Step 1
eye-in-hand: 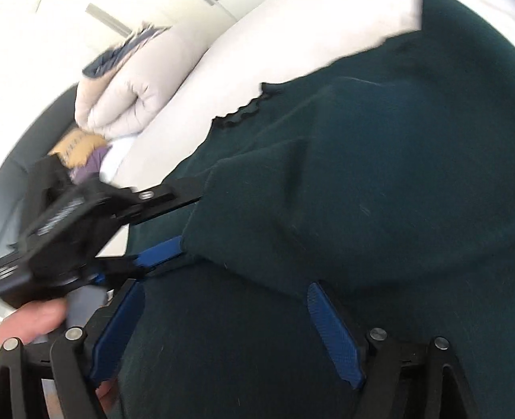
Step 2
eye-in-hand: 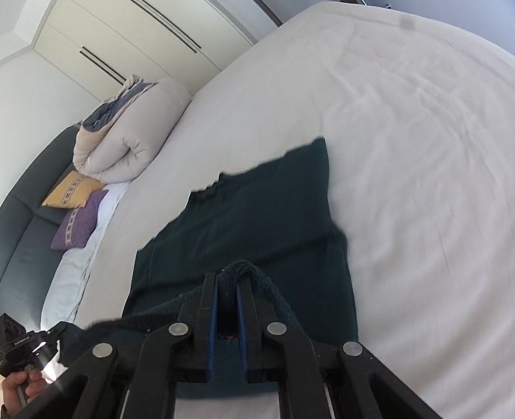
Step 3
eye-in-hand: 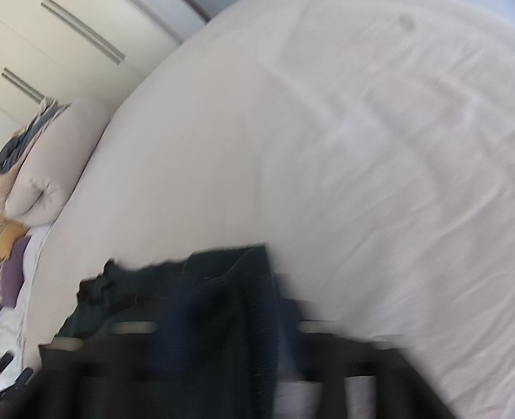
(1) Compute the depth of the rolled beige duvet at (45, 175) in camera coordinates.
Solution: 620 mm.
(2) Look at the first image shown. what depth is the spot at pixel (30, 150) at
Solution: 1054 mm.
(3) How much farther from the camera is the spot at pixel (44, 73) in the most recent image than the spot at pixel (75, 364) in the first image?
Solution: 1198 mm.
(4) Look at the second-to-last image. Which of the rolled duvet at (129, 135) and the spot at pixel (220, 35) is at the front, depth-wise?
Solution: The rolled duvet at (129, 135).
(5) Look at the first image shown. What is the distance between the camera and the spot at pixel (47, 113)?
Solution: 1147 mm.
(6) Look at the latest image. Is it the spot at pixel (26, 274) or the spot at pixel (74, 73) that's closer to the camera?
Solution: The spot at pixel (26, 274).
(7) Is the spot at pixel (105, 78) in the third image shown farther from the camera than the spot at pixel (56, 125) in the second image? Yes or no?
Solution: No.
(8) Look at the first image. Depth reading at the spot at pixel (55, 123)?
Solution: 1177 mm.
